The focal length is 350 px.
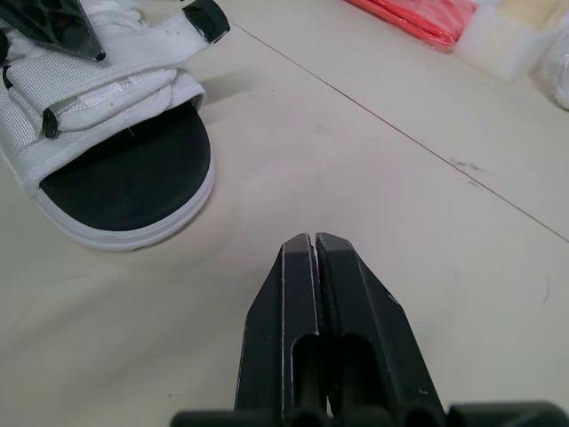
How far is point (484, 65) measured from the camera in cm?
40.7

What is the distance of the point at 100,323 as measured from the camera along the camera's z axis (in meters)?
0.14

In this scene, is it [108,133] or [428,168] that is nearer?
[108,133]

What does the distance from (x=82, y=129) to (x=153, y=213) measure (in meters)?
0.05

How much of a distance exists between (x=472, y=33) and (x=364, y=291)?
1.506 ft

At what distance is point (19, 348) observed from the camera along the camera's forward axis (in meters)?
0.13

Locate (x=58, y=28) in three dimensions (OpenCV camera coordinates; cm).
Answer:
(-9.8, -8.1, 14.9)

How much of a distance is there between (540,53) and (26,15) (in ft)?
1.67

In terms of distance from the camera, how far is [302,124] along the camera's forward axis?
24.9 centimetres

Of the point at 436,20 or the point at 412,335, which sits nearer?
the point at 412,335

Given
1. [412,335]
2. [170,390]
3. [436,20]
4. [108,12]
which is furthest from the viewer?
[436,20]

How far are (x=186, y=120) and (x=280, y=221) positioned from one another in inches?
3.29

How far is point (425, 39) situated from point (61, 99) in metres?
0.41

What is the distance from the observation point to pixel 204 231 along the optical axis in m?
0.17

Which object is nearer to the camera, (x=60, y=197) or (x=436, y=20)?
(x=60, y=197)

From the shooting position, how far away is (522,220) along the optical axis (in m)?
0.24

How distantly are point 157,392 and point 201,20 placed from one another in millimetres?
183

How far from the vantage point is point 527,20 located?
0.37m

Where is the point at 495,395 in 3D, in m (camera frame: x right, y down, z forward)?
(0.099, 0.084, 0.162)

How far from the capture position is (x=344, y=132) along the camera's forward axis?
0.26 metres

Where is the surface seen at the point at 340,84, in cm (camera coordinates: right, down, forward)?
(4.8, -11.2, 29.6)

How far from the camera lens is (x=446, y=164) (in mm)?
263

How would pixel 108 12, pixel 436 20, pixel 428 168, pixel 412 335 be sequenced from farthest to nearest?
pixel 436 20
pixel 428 168
pixel 108 12
pixel 412 335
